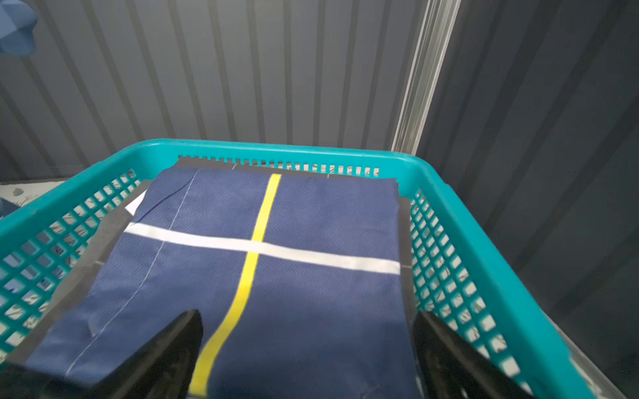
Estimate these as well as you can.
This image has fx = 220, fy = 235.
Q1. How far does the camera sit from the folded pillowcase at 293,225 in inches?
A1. 7.2 in

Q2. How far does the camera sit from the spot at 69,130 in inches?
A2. 15.1 in

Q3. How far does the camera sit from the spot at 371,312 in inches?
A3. 5.7 in

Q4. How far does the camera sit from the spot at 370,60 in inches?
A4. 15.0 in

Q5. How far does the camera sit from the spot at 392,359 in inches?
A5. 4.9 in

